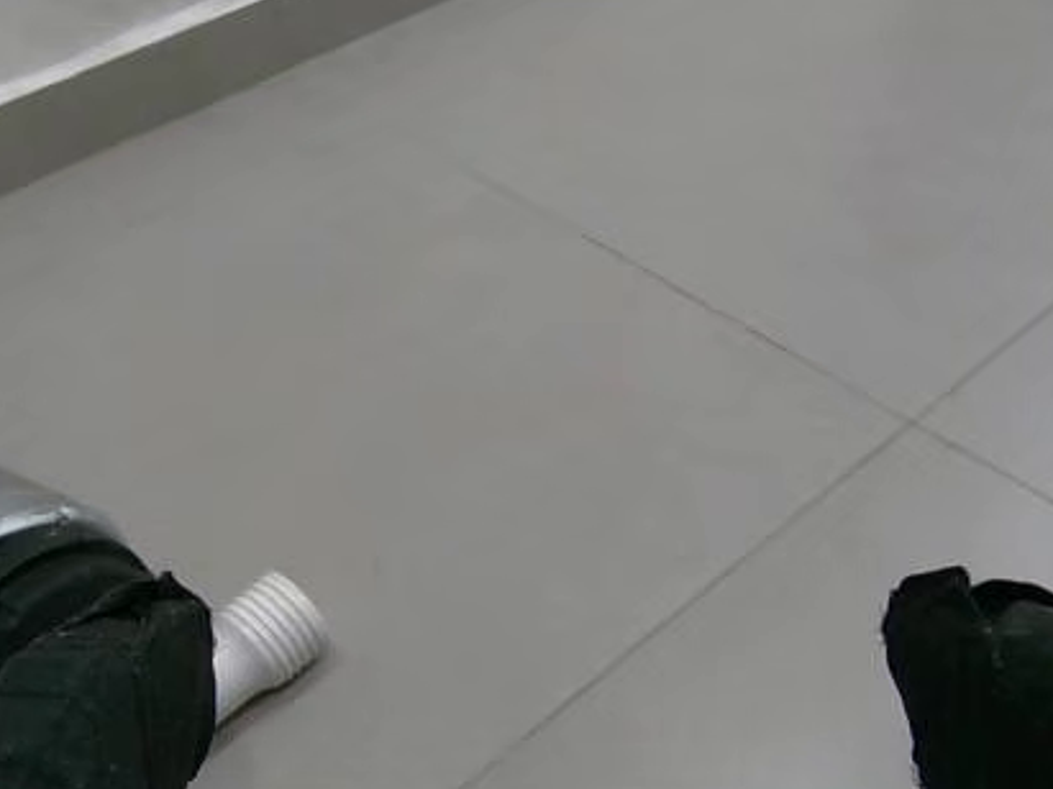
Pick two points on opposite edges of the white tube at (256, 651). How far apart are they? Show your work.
Physical size ~ 5.2 cm
Edge pixels: (225, 607), (282, 686)
Size in pixels = sqrt((282 - 225)**2 + (686 - 607)**2) = 97 px
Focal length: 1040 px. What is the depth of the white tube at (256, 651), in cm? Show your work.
Distance = focal length * physical size / size in pixels = 1040 * 5.2 / 97 = 55.8 cm
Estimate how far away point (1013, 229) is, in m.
0.790
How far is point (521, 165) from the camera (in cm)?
86.7
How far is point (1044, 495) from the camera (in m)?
0.597
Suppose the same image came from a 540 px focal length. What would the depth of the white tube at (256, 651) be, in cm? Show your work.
Distance = focal length * physical size / size in pixels = 540 * 5.2 / 97 = 28.9 cm
